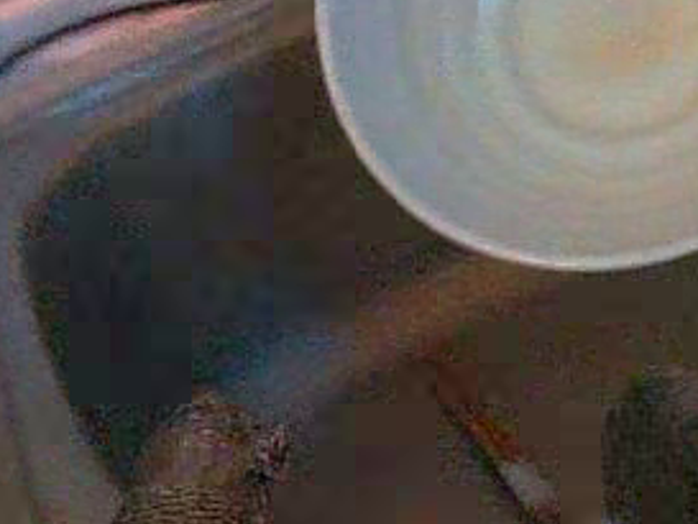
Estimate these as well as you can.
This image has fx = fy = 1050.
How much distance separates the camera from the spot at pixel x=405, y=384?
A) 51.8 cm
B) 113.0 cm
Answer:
A
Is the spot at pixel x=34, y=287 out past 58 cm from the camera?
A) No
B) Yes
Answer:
A
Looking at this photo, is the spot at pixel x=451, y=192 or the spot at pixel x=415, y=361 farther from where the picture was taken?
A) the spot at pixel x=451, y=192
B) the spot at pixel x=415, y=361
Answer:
B
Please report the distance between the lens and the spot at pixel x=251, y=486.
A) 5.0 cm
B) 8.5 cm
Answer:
B
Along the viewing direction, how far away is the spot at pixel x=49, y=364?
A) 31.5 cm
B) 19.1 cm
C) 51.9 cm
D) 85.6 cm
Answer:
A
